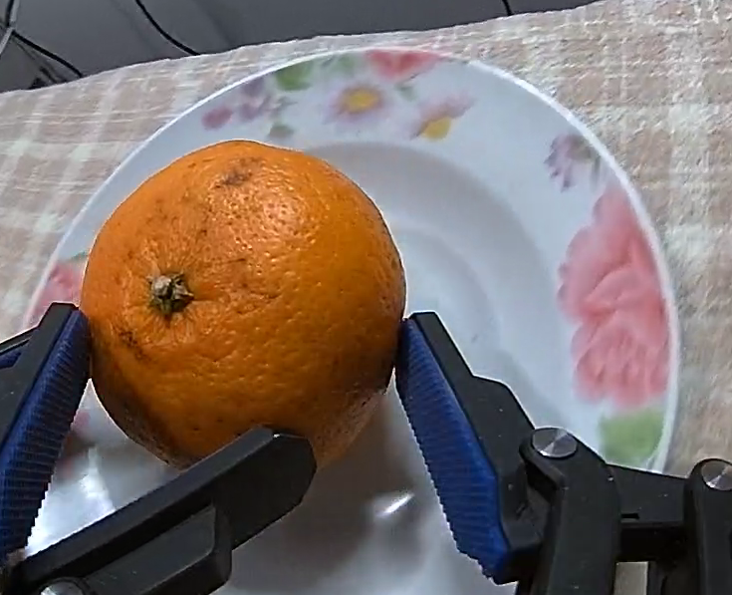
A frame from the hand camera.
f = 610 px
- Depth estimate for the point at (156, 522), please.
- Approximately 8.5 centimeters.
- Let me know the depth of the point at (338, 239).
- 10.9 centimeters.
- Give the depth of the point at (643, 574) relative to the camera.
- Roughly 12.3 centimeters.
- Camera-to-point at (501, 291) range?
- Around 15.0 centimeters.
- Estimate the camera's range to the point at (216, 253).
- I'd estimate 10.5 centimeters.
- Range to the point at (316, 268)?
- About 10.6 centimeters.
